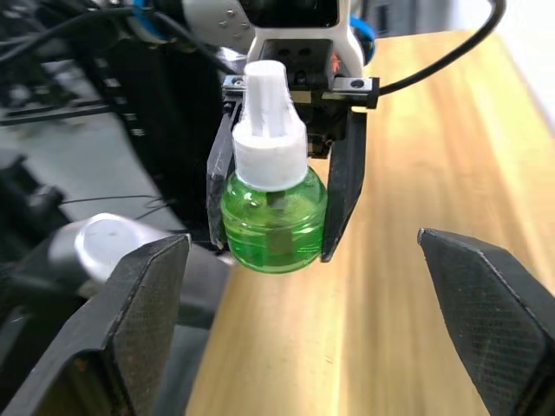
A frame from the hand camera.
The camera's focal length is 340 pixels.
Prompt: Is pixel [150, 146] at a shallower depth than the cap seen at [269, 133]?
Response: No

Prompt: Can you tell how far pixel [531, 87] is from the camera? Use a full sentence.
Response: In this image, the depth of pixel [531, 87] is roughly 35.2cm.

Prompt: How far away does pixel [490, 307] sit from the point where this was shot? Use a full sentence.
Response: The photo places pixel [490, 307] at a depth of 7.0cm.

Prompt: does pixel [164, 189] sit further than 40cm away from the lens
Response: Yes

